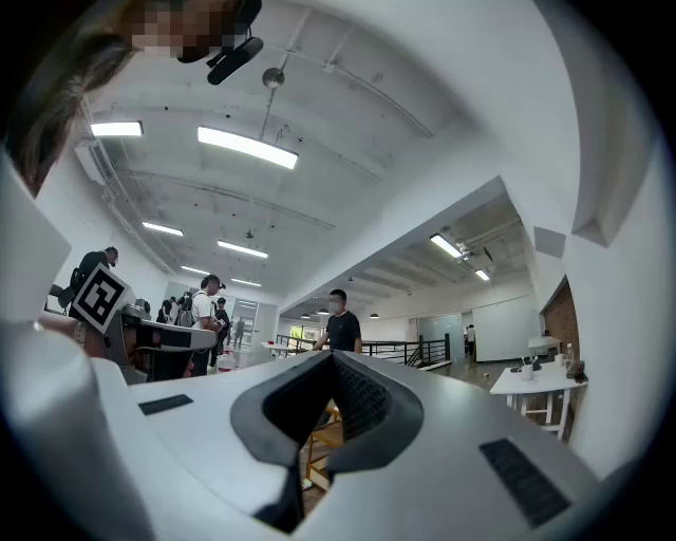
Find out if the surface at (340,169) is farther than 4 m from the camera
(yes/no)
no

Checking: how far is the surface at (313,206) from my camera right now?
Close to 2.99 m.

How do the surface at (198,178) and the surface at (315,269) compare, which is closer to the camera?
It looks like the surface at (198,178) is nearer.

